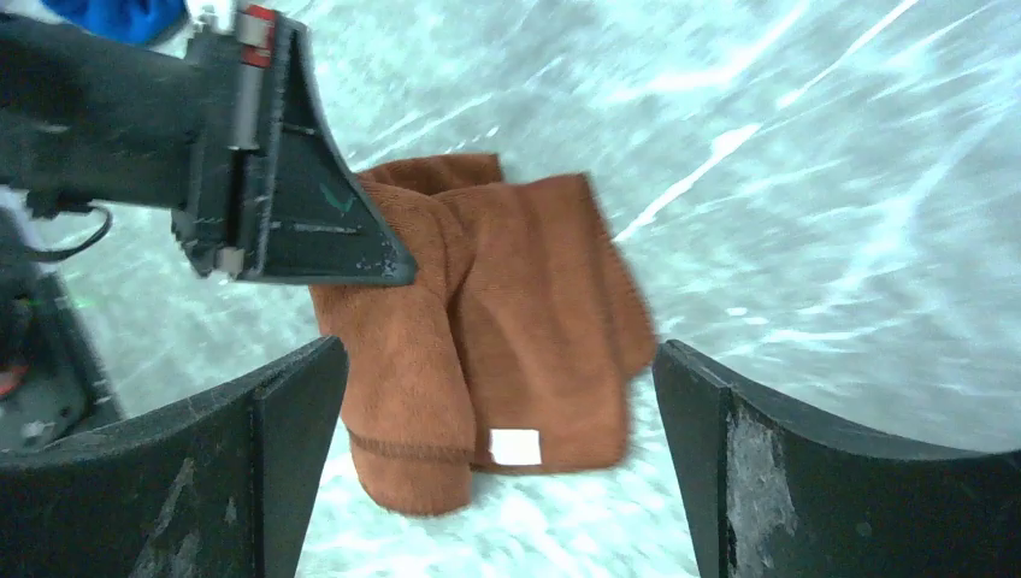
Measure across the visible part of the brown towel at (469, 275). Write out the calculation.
Physical size ≈ 18.2 cm
Edges: (437, 157), (524, 472)
Apparent size = √((524 − 437)² + (472 − 157)²) = 327 px
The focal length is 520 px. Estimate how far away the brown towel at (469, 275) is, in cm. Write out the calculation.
Depth = focal length × physical size / apparent size = 520 × 18.2 / 327 = 28.9 cm
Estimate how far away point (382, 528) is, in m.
0.30
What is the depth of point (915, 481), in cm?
5.1
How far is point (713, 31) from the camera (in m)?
0.29
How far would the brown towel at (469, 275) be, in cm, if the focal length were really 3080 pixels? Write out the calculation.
Depth = focal length × physical size / apparent size = 3080 × 18.2 / 327 = 171.4 cm
